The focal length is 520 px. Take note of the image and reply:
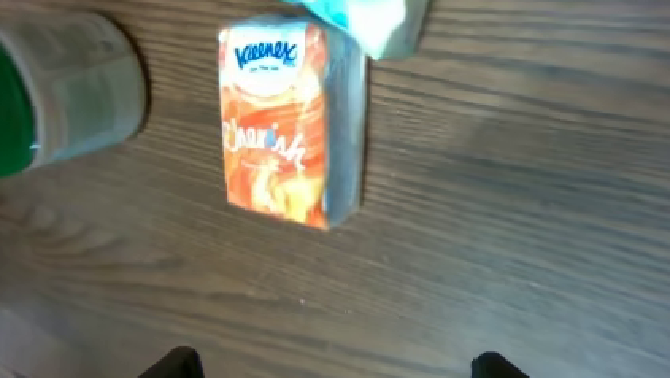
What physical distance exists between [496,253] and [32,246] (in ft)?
1.112

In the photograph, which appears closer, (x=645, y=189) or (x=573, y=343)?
(x=645, y=189)

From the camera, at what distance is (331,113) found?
7.08 inches

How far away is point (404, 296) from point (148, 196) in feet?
0.507

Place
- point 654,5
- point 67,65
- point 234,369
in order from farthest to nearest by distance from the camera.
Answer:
1. point 234,369
2. point 67,65
3. point 654,5

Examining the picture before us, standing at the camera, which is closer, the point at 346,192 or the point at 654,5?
the point at 654,5

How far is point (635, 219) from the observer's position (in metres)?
0.162

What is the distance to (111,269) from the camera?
0.332 metres

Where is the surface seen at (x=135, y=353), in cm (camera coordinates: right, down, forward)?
(-13.5, 11.2, 35.1)

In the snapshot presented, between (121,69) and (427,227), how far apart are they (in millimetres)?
159

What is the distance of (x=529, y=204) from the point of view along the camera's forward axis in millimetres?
177

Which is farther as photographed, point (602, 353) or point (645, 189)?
point (602, 353)

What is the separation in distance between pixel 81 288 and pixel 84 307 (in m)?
0.016

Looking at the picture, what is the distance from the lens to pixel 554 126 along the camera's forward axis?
6.51 inches

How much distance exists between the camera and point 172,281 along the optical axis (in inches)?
11.88

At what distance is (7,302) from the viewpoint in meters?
0.436

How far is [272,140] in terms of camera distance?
0.623 feet

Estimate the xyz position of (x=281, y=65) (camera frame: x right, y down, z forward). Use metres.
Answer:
(-0.018, -0.043, 0.178)

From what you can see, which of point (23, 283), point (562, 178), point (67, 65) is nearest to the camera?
point (562, 178)

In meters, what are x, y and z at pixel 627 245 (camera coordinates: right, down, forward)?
(0.095, 0.018, 0.165)

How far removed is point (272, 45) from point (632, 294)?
14.8 cm

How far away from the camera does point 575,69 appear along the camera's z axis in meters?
0.157

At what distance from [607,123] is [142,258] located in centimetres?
25.9
